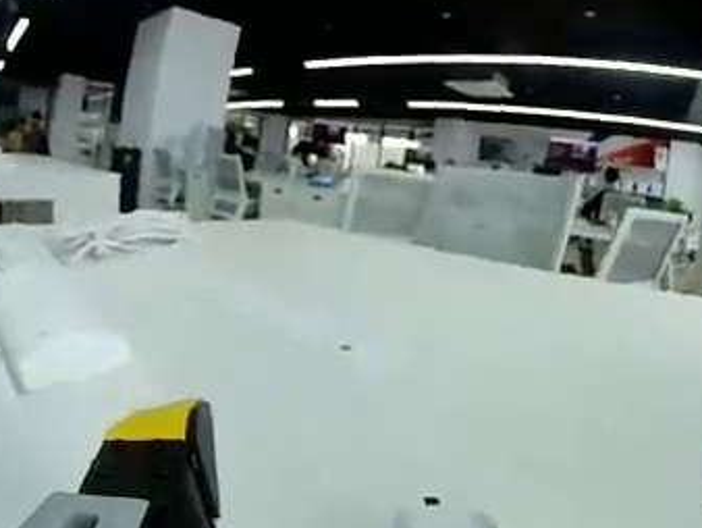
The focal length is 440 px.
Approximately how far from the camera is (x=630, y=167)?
3866 mm

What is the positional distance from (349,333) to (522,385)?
17.4 centimetres

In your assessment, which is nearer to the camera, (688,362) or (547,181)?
(688,362)

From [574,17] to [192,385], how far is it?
13.314ft

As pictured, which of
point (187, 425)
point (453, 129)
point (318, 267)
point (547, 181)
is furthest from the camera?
point (453, 129)

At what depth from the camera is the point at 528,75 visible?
4257mm

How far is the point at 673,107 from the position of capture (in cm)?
343.1

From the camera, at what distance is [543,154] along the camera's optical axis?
439.0 centimetres

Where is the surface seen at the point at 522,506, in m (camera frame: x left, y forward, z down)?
(-0.080, 0.192, 0.130)

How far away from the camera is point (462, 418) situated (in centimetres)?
28.4

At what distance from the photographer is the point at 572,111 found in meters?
4.104

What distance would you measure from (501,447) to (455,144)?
4.591m

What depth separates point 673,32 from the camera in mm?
2579

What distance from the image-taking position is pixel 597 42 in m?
3.357

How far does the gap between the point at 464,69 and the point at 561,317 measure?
14.792ft

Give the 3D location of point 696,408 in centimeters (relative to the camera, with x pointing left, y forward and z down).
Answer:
(-26.8, 26.2, 13.0)

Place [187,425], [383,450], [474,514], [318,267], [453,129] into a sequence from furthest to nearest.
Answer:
[453,129], [318,267], [383,450], [474,514], [187,425]

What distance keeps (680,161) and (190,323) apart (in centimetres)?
488.0

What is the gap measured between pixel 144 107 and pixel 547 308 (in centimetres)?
520.9

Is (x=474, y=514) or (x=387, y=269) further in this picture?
(x=387, y=269)

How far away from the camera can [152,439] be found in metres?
0.099

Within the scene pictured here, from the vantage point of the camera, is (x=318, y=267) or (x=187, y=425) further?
(x=318, y=267)

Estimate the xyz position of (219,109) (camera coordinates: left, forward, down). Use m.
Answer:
(1.693, 4.992, -1.802)
